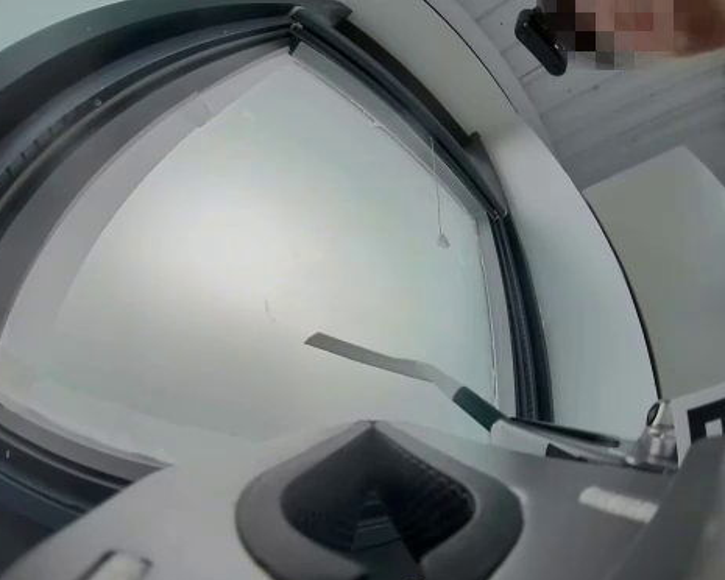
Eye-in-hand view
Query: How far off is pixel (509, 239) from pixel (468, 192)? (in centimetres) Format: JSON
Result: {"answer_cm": 18.9}
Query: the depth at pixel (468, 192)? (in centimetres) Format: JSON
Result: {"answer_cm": 65.4}
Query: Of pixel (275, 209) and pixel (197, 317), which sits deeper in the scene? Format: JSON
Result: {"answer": "pixel (275, 209)"}
